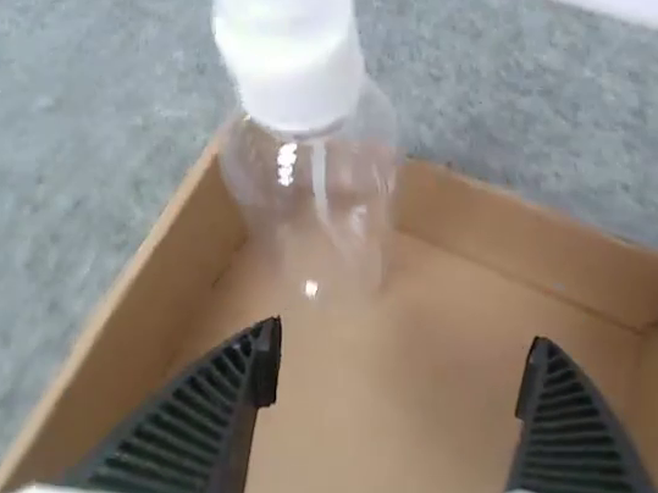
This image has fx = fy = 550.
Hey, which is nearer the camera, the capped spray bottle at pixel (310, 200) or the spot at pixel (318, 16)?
Should be the spot at pixel (318, 16).
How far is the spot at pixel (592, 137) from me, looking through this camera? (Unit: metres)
I'd estimate 0.218m.
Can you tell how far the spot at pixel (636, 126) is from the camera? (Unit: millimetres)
Roughly 219mm.
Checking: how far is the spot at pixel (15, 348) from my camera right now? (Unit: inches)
Its depth is about 7.8in.
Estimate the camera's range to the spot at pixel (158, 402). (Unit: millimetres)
The camera is 96mm from the spot at pixel (158, 402).
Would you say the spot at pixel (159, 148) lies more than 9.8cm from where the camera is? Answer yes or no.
Yes
